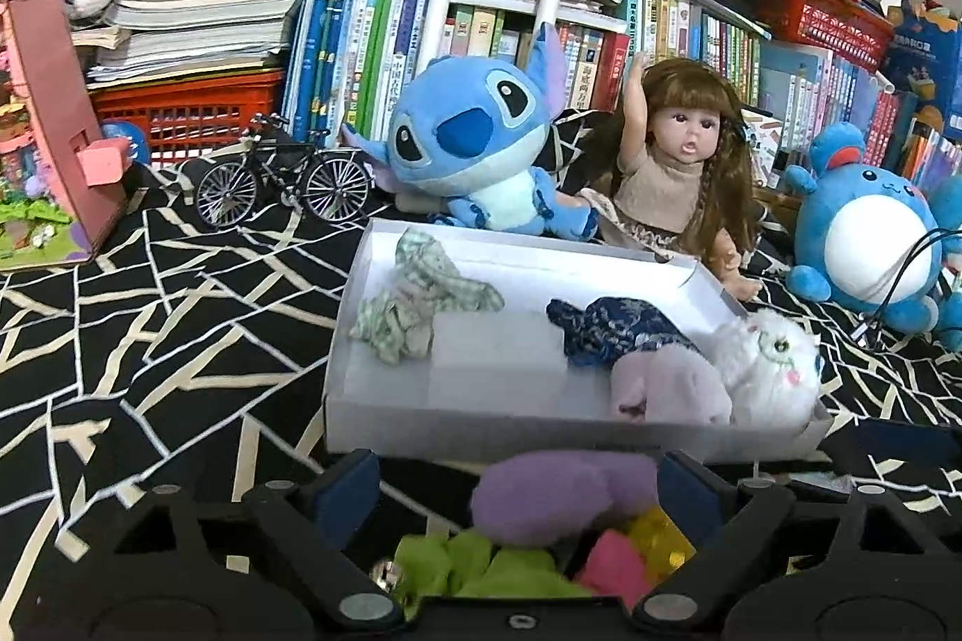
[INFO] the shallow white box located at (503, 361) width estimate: 66 millimeters
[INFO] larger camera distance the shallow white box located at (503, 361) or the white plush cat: The white plush cat
